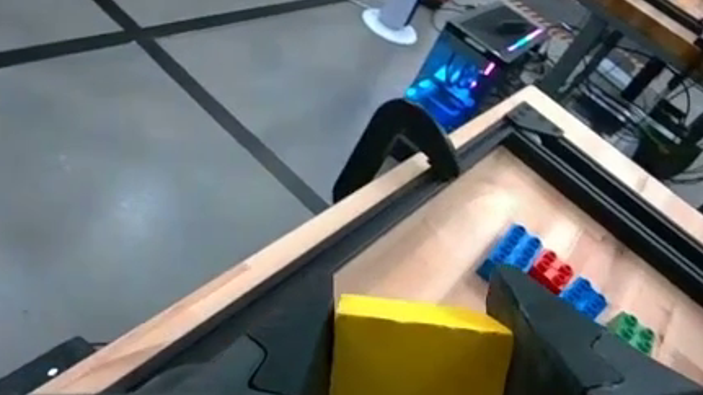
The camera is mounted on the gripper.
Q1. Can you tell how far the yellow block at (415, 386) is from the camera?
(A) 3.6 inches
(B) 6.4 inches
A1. (A) 3.6 inches

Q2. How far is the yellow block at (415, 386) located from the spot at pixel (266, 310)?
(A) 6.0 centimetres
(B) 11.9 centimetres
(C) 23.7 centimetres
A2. (C) 23.7 centimetres

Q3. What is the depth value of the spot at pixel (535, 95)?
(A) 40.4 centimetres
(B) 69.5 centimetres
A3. (B) 69.5 centimetres

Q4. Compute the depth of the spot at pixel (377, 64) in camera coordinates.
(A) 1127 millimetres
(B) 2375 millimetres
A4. (B) 2375 millimetres

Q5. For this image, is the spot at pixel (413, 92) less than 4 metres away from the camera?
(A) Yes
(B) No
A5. (A) Yes

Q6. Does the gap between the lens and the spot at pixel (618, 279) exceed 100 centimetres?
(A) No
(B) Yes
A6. (A) No

